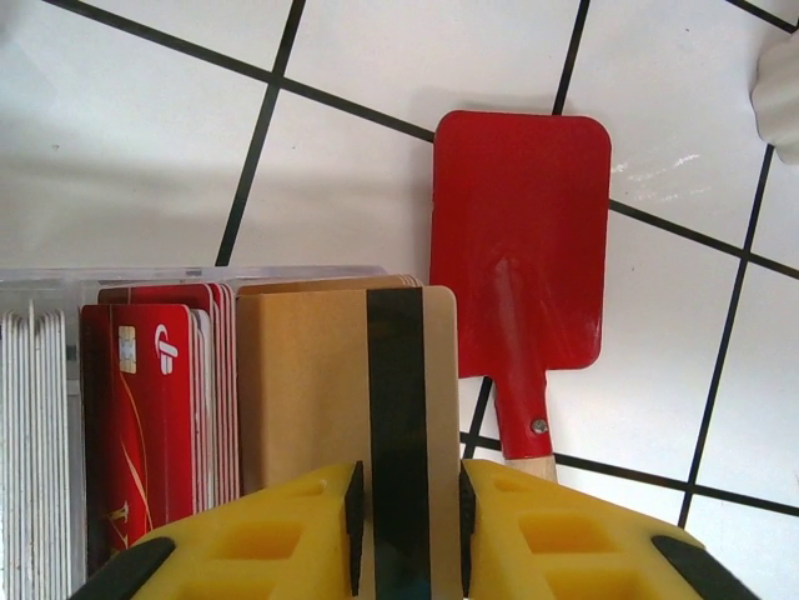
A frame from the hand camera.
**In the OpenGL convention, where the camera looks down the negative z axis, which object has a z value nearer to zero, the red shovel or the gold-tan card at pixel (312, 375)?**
The gold-tan card.

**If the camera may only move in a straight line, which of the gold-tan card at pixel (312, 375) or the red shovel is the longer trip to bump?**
The red shovel.

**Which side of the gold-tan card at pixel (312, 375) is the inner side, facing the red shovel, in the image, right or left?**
Right.

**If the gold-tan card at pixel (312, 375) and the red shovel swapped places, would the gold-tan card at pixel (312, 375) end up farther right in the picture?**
Yes.

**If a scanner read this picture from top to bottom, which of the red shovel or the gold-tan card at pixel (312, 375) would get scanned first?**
The red shovel.

